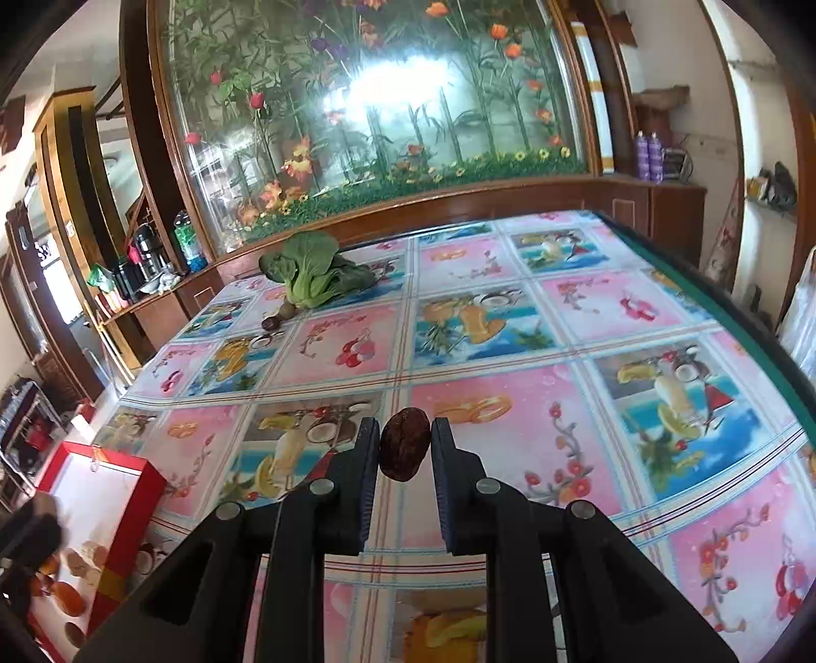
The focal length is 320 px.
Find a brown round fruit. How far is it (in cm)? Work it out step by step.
Location: (406, 433)
Endpoints: (389, 477), (418, 408)
Size in the image = sqrt((418 - 389)^2 + (477 - 408)^2) = 75 px
Actual size: about 2.9 cm
Depth = focal length * actual size / size in the image = 320 * 2.9 / 75 = 12.4 cm
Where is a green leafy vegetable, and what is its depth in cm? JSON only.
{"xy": [315, 275], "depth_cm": 38.2}
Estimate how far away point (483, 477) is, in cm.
8.5
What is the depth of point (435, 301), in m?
0.340
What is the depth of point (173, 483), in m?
0.196
